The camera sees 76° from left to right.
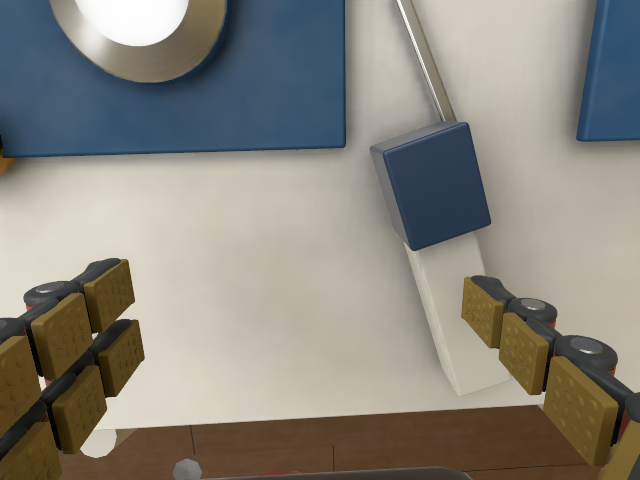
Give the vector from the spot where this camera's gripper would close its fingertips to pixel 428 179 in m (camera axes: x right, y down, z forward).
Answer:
(0.056, -0.053, 0.016)

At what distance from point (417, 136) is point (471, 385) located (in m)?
0.14

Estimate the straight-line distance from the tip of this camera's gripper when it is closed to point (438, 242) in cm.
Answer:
7.2

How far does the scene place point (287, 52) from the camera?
19.3cm

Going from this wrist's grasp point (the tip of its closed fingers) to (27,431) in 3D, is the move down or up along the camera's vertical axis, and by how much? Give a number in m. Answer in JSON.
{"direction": "down", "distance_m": 0.024}

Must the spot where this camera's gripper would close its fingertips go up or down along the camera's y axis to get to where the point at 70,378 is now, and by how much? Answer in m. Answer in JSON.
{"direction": "down", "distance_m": 0.018}

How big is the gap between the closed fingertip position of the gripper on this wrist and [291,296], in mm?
76

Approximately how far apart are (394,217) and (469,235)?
0.04 metres

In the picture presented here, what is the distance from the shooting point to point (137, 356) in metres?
0.16

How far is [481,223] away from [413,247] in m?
0.03

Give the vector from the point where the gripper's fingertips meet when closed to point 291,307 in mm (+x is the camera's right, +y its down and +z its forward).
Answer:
(-10, 15, 77)

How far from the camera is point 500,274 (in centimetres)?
24.5

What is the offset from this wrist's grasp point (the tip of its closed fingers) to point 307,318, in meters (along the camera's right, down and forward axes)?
(0.000, 0.022, 0.080)

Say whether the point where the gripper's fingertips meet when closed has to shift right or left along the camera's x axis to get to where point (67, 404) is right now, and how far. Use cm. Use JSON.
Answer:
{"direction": "left", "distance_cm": 6.6}

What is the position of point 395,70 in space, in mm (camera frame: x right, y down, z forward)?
(39, -87, 209)

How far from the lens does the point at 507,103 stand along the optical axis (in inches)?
8.53

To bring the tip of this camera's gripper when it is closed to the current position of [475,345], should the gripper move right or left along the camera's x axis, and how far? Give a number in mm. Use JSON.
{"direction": "right", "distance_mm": 93}

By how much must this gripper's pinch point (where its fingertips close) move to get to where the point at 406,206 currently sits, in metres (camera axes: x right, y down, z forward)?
(0.047, -0.041, 0.019)

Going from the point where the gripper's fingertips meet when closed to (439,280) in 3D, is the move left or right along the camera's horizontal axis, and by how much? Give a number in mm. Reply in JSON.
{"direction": "right", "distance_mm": 70}

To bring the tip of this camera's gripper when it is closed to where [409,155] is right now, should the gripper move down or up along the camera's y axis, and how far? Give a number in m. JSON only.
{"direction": "up", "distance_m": 0.063}
